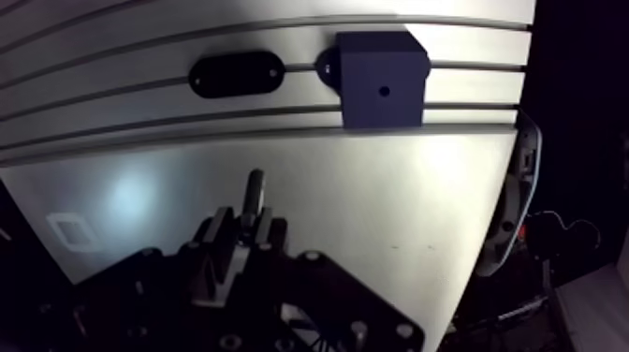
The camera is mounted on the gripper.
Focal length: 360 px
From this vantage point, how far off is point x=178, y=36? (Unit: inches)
Approx. 13.6 in
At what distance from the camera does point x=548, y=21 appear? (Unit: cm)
Approx. 107.6 cm
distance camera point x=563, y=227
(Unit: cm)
Approx. 179.9 cm
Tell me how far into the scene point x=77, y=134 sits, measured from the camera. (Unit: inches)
Approx. 16.5 in
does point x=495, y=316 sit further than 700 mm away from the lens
Yes
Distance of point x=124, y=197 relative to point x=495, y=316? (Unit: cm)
Approx. 181.0 cm
